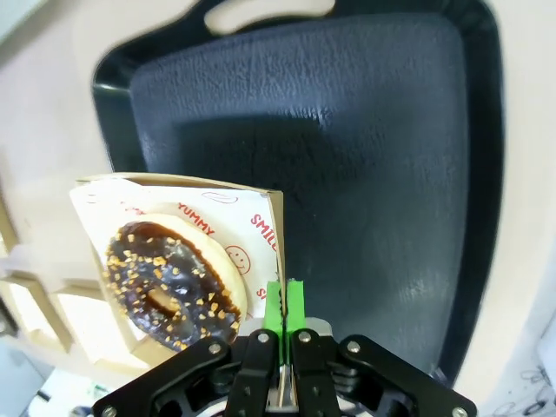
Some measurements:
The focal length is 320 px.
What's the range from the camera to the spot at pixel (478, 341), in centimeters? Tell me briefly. Approximately 27.0 cm.
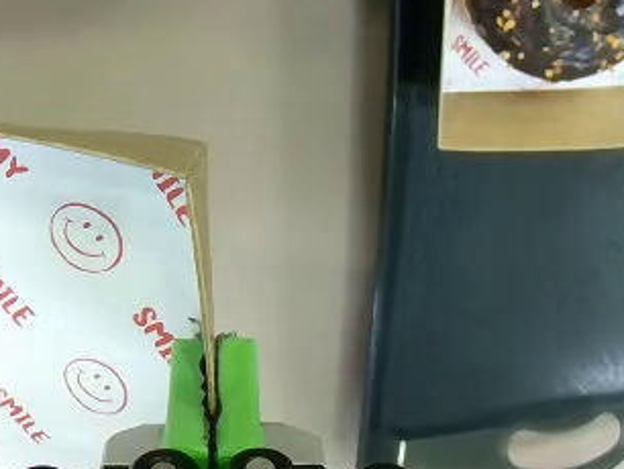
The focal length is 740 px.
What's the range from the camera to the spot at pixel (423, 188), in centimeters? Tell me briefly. Approximately 33.3 cm.
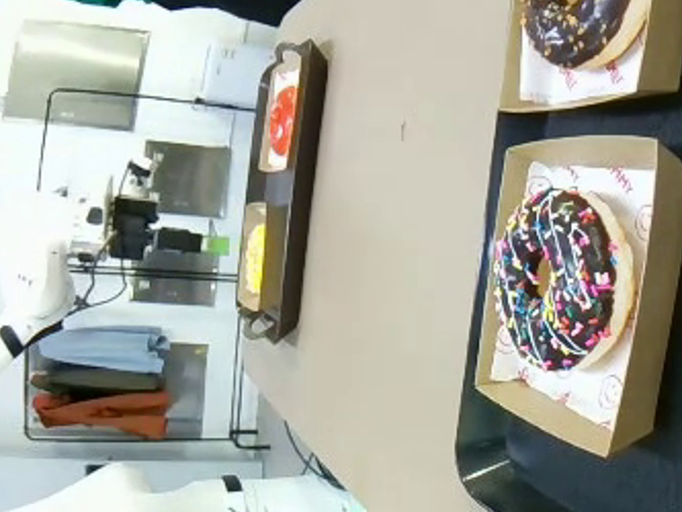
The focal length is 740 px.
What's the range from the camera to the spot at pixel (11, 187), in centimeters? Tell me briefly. Approximately 413.4 cm.
